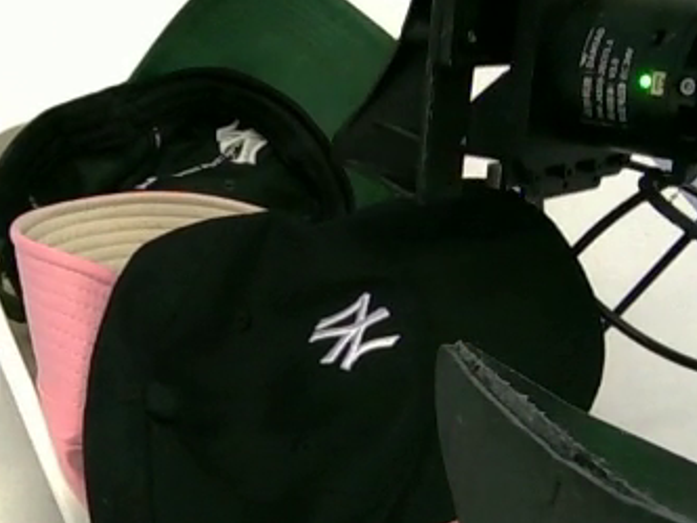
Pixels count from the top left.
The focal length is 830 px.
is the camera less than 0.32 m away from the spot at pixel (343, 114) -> no
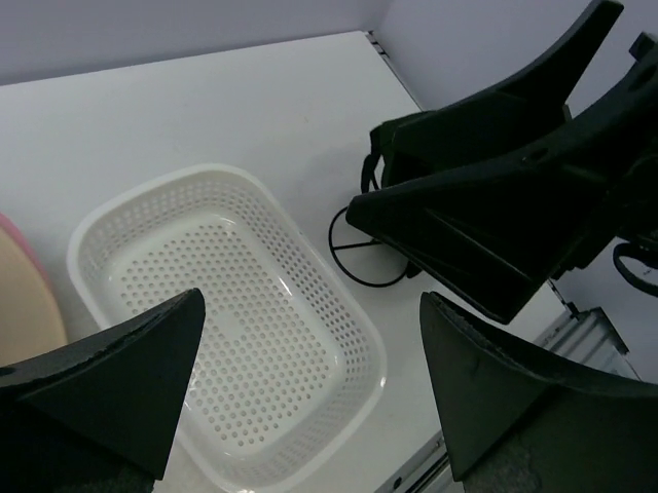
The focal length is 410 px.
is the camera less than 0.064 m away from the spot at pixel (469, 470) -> no
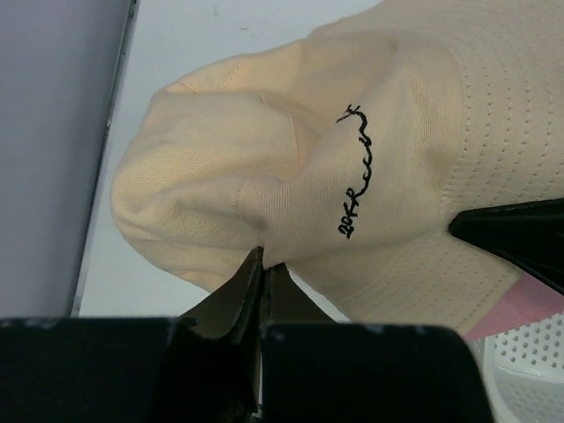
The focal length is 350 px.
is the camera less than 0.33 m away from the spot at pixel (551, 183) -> yes
